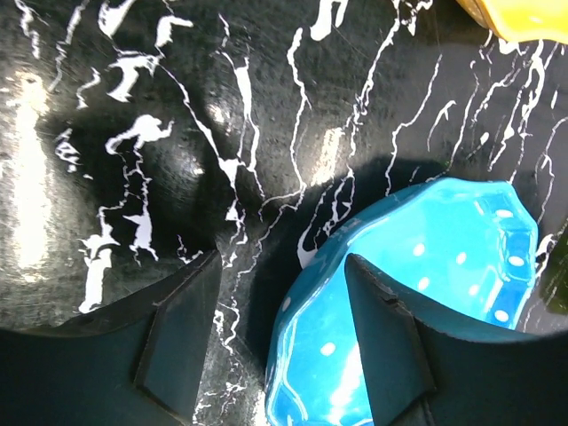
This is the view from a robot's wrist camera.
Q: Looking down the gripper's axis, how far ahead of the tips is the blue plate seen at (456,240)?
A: approx. 1.6in
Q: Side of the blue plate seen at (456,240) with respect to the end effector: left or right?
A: right
